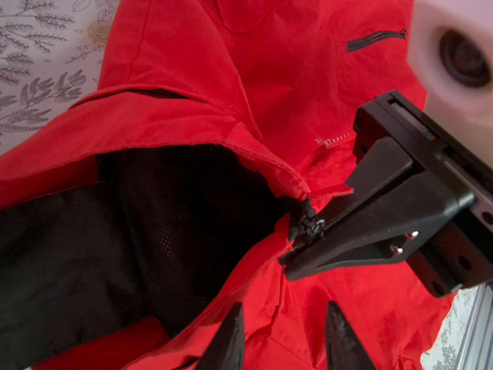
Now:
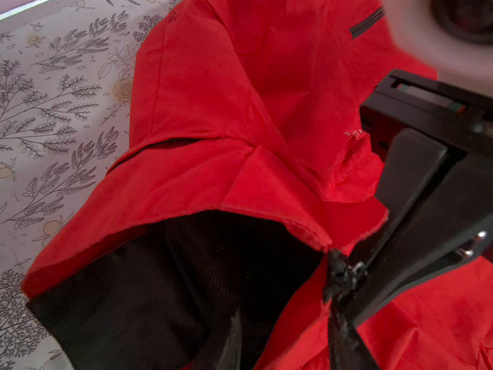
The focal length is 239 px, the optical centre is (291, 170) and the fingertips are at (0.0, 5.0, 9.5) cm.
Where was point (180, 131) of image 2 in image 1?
[166, 86]
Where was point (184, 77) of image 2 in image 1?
[172, 36]
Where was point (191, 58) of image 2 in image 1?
[182, 19]
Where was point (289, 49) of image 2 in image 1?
[286, 41]
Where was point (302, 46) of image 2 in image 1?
[298, 43]
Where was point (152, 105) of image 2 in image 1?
[132, 55]
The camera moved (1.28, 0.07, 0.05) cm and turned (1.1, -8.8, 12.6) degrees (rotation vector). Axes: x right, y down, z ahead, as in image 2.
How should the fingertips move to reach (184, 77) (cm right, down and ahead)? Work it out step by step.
In image 1: (172, 36)
Lens distortion: small
With the camera's turn undone = (172, 36) rotated by (-1.1, 8.8, -12.6) degrees = (192, 74)
Disparity in x = 192 - 184 = 8 px, too small to triangulate
Depth ~ 18.5 cm
Right of the camera ~ -8.2 cm
Down from the camera ~ -6.8 cm
Offset = (right, down, depth) - fingertips = (-8.2, -6.8, 18.5) - (0.0, 5.0, 9.5) = (-8.2, -11.8, 9.0) cm
Is that point where the fingertips would close? no
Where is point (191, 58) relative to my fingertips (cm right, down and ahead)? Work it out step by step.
In image 1: (182, 19)
Lens distortion: small, but non-square pixels can throw off triangulation
Depth ~ 19.3 cm
Right of the camera ~ -8.0 cm
Down from the camera ~ -8.5 cm
Offset = (right, down, depth) - fingertips = (-8.0, -8.5, 19.3) - (0.0, 5.0, 9.5) = (-8.0, -13.5, 9.8) cm
Is that point where the fingertips would close? no
